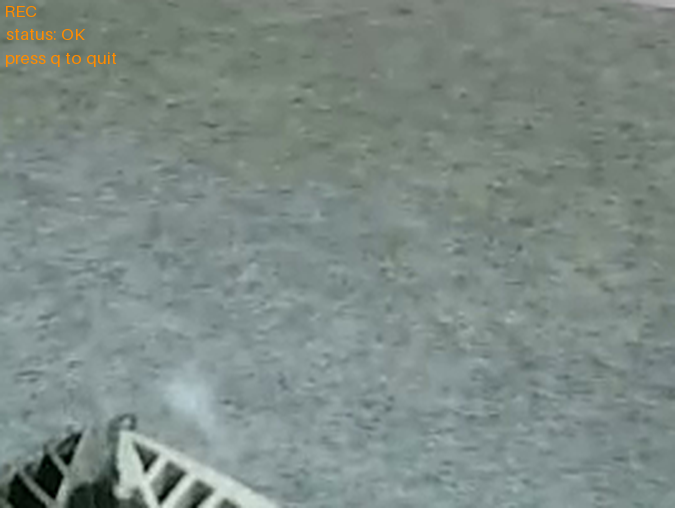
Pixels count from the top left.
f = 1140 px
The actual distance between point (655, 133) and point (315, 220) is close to 11 cm.
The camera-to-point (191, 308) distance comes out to 30 cm.
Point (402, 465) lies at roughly 26 cm from the camera.
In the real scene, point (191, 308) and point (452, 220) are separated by 8 cm, point to point.
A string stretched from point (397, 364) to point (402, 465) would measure 3 cm.
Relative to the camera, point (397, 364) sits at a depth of 29 cm.
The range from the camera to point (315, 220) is 34 cm.
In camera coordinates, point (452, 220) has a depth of 34 cm.
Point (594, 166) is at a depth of 36 cm.
